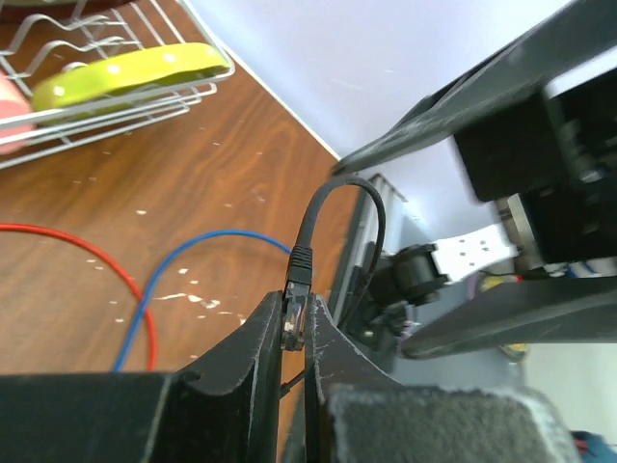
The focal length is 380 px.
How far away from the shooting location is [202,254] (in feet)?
1.547

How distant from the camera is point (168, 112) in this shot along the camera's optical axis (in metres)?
0.523

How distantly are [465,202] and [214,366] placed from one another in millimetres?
837

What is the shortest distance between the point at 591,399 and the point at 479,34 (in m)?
0.890

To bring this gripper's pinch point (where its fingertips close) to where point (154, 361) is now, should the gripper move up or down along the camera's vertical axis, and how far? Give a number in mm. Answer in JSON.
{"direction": "down", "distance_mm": 106}

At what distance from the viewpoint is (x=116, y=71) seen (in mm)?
294

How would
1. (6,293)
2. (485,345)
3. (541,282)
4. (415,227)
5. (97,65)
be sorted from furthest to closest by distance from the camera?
1. (415,227)
2. (6,293)
3. (97,65)
4. (541,282)
5. (485,345)

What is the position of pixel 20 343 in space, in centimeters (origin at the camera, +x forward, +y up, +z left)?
(31.9, -9.4, 25.2)

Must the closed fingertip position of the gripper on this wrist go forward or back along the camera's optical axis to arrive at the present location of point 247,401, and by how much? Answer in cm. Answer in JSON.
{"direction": "back", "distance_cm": 10.1}

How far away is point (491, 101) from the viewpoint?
13.3 cm

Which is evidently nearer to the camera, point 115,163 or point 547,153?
point 547,153

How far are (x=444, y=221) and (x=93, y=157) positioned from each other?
724 millimetres

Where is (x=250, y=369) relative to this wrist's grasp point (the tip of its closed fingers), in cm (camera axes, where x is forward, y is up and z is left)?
(-7.5, -0.2, 0.4)

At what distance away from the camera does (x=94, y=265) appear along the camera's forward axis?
382mm

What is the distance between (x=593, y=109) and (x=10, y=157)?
0.468 metres

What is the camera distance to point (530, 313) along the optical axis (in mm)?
135

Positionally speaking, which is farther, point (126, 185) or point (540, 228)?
point (126, 185)

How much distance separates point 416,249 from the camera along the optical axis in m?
0.552

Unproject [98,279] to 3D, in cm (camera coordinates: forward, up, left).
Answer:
(38.0, -4.5, 22.0)

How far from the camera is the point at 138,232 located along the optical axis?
0.426 metres

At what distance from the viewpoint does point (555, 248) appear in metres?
0.178

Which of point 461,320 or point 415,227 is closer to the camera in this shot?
point 461,320

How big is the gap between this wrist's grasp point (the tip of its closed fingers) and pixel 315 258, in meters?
0.458

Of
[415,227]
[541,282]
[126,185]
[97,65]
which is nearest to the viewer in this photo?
[541,282]

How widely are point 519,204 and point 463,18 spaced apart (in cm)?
53.2

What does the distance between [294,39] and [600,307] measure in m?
0.684

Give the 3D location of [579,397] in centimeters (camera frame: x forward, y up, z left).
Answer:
(91.8, -40.3, -65.6)
